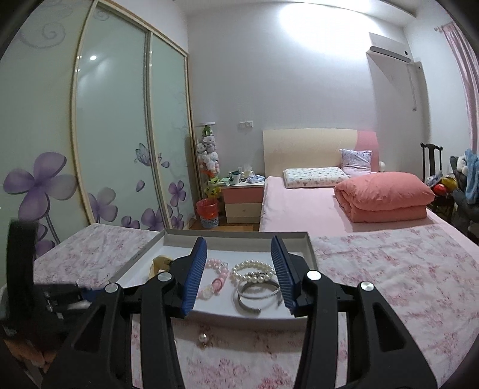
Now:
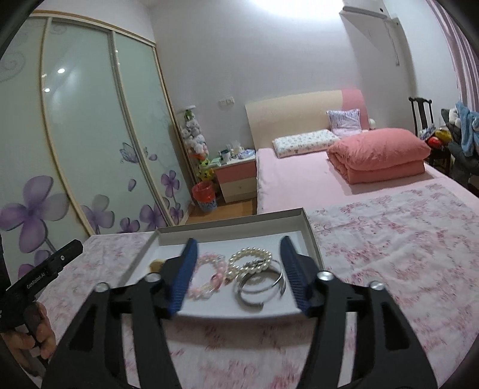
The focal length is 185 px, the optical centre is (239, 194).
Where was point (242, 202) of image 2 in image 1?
[244, 225]
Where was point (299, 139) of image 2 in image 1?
[310, 172]
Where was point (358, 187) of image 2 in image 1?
[359, 225]
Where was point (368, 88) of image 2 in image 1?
[383, 131]
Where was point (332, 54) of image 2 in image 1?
[353, 92]
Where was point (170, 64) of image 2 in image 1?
[198, 77]
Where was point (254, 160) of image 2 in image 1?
[263, 186]
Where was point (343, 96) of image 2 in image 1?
[358, 136]
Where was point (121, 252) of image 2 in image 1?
[123, 244]
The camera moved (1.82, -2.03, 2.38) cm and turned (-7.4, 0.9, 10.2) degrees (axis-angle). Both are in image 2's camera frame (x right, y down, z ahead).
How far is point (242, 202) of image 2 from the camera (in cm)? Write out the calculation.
Match in image 1: (244, 225)
Lens distortion: small
Corrected for the turn = (244, 225) rotated by (7.4, -0.9, -10.2) degrees = (244, 200)
Disparity in x = 244 - 242 = 2 px, too small to triangulate
Depth ≈ 206.7 cm
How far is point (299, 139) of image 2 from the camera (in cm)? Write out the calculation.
Match in image 1: (310, 172)
Lens distortion: too large to triangulate
Depth ≈ 175.6 cm
